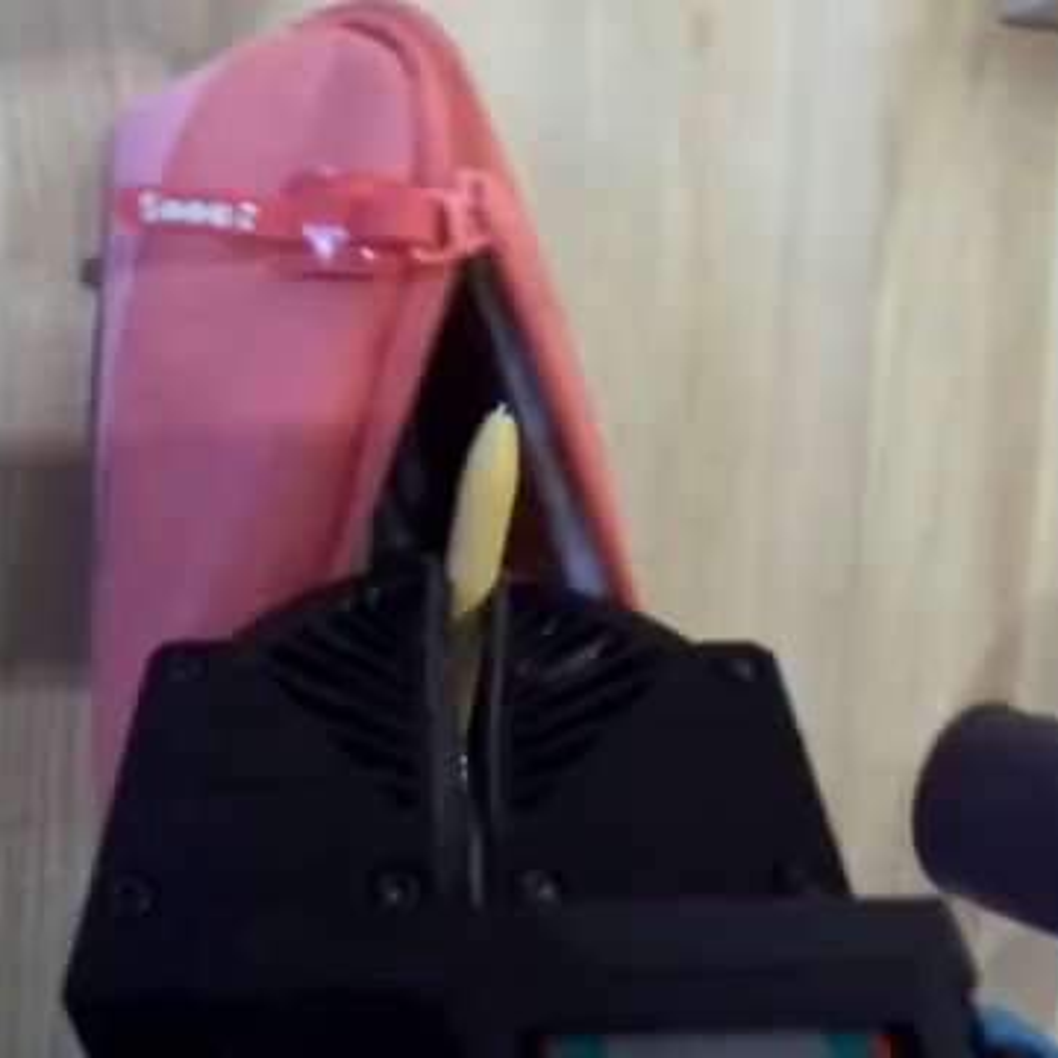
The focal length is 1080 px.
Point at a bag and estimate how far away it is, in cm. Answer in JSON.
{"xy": [330, 310], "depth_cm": 19.0}
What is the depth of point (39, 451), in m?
0.25
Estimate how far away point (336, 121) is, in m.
0.20
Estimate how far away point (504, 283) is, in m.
0.20
